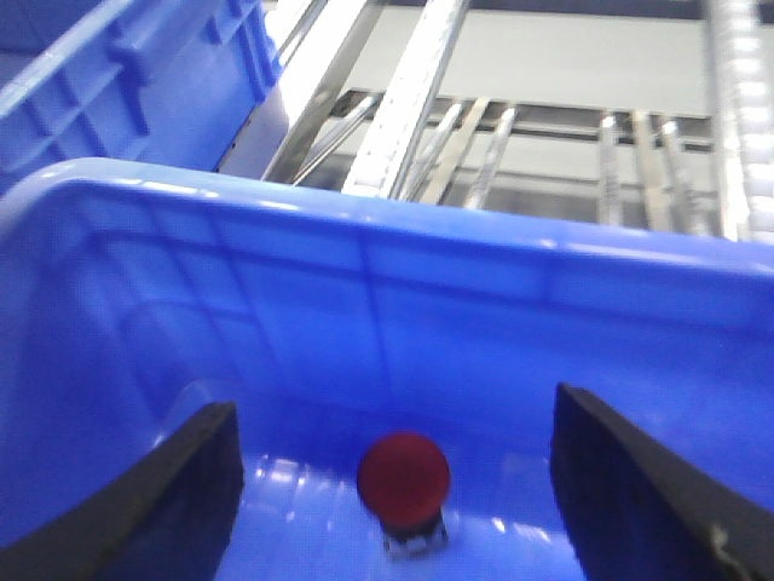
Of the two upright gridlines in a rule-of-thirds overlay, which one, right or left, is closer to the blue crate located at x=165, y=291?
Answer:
left
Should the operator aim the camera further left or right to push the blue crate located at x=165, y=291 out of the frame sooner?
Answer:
right
